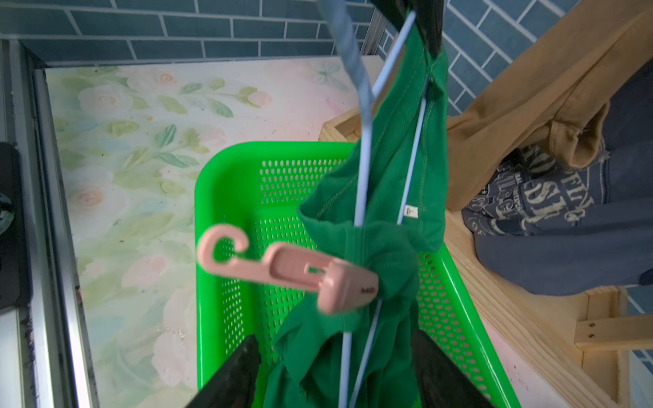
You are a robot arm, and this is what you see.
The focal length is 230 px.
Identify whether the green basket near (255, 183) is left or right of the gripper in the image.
left
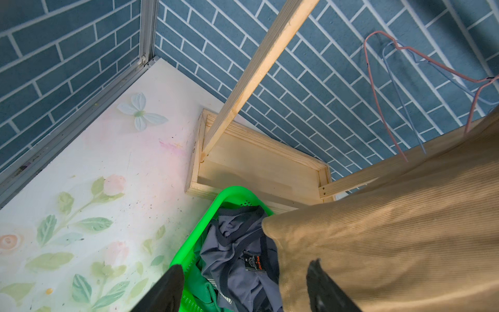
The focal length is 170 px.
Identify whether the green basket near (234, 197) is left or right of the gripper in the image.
left
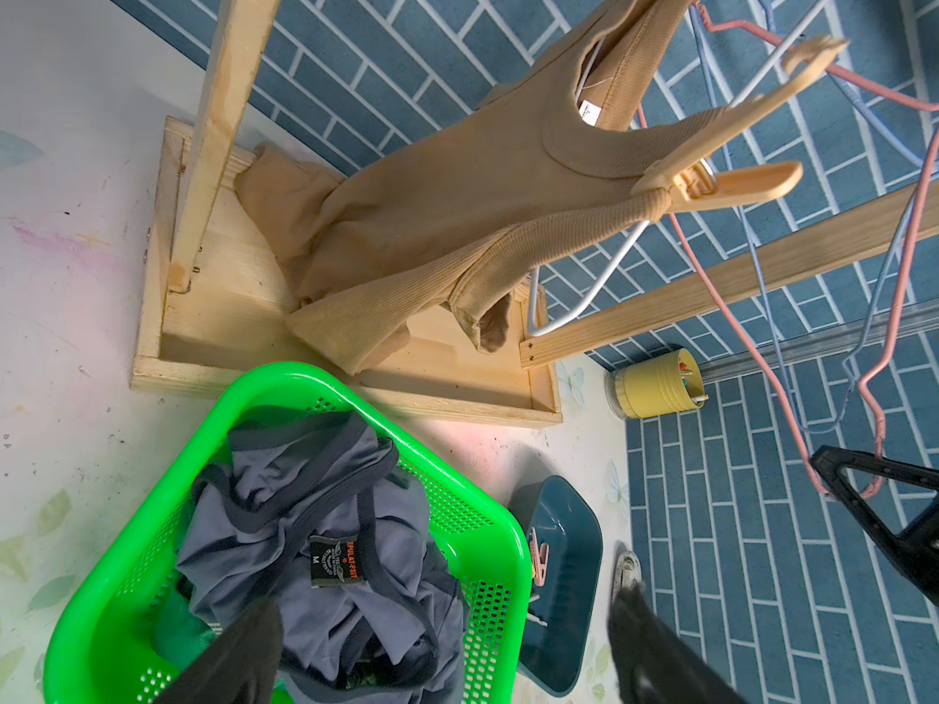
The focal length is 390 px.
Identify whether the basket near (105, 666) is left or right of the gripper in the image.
left
